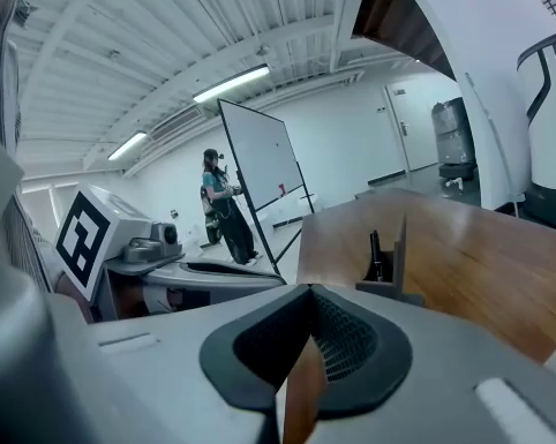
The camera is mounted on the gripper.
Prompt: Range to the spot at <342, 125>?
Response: ~9 feet

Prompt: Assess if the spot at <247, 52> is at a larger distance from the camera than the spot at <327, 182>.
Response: No

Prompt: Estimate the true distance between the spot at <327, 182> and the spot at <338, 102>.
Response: ~5 feet

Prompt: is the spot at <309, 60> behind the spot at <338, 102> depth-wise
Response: No

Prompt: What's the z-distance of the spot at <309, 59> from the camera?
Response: ~6 feet

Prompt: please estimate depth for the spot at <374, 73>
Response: ~8 feet

